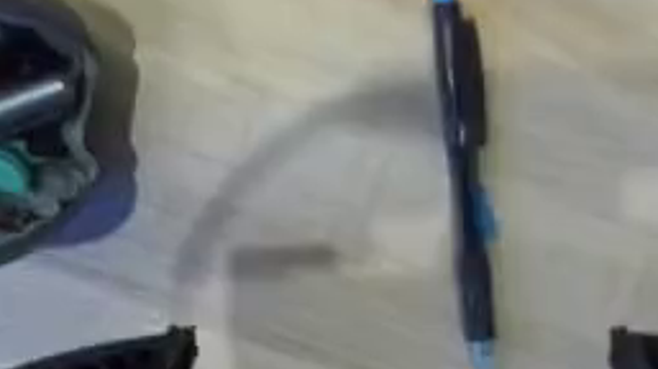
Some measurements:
1. Estimate the camera's range to the spot at (x=311, y=39). Round it.
14 inches
2. Estimate the camera's range to the spot at (x=229, y=19). Round it.
14 inches
3. Estimate the camera's range to the spot at (x=275, y=196). Round it.
14 inches
4. Estimate the camera's range to the spot at (x=254, y=344). Round it.
14 inches
5. Estimate the camera's range to the spot at (x=377, y=134). Round it.
14 inches
